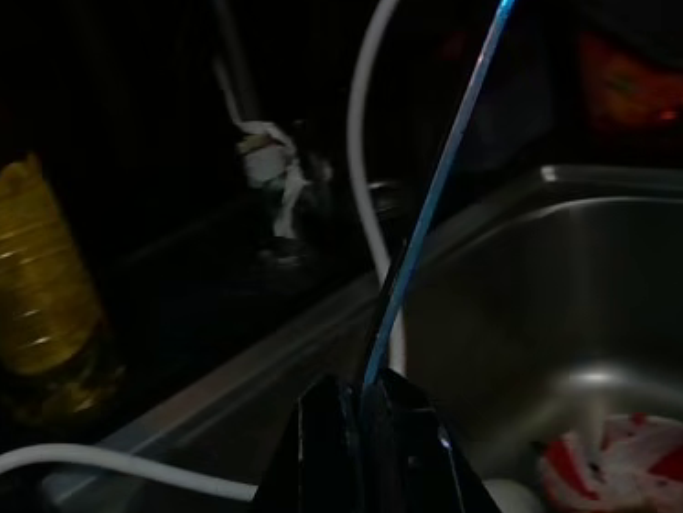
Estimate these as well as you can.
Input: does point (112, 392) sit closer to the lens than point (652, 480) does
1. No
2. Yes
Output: 2. Yes
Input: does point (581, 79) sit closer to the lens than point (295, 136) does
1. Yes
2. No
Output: 2. No
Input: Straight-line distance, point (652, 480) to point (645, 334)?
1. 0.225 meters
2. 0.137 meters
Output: 2. 0.137 meters
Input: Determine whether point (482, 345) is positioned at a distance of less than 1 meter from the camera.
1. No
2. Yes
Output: 2. Yes
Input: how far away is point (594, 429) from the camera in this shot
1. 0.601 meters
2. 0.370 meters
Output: 1. 0.601 meters
